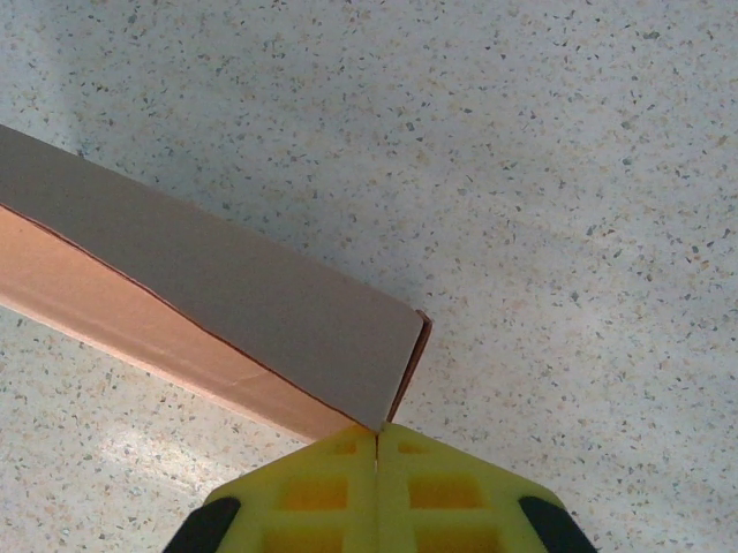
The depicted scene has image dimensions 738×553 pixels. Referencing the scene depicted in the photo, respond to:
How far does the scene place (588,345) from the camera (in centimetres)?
20.9

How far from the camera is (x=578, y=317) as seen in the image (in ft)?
0.688

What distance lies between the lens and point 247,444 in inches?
8.62

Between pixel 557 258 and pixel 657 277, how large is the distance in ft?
0.153

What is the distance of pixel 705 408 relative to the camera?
20.4 cm

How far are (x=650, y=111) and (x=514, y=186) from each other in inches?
2.85

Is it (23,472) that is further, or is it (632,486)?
(23,472)

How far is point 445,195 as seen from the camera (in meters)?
0.216

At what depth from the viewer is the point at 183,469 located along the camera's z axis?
0.221 meters

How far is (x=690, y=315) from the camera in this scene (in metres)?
0.206

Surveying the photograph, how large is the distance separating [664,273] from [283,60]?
21.0 cm

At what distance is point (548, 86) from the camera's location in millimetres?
214

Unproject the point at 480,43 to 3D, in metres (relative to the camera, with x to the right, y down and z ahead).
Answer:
(0.053, -0.115, 0.217)

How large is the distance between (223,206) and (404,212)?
3.52 inches

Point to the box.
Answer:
[231, 300]

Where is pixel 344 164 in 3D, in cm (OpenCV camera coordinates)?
(-1.3, -5.7, 22.0)

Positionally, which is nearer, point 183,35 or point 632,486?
point 632,486
